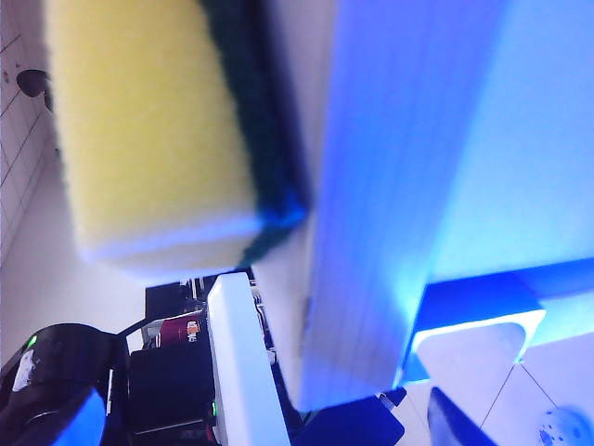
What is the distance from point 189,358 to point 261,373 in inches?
2.87

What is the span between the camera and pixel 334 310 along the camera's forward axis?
79 mm

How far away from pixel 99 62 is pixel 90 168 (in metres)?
0.016

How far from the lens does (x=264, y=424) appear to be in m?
0.236

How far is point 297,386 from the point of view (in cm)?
9.0

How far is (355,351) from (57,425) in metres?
0.059

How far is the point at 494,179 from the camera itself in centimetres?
7.4

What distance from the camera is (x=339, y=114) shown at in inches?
2.19

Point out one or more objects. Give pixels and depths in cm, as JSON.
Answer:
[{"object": "cleaning sponge", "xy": [154, 139], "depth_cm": 6.1}]

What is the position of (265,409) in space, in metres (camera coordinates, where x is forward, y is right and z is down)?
(0.243, -0.021, 0.107)

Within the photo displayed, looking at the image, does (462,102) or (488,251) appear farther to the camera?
(488,251)

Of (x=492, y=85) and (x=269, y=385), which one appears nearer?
(x=492, y=85)

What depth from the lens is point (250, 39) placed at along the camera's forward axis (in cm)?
6.6

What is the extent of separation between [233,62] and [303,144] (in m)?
0.017

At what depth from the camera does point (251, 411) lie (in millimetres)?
241

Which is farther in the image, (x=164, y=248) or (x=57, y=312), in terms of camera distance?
(x=57, y=312)

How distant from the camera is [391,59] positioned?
0.053 m

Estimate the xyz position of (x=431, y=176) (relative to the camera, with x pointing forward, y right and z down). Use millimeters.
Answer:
(67, 20, -7)
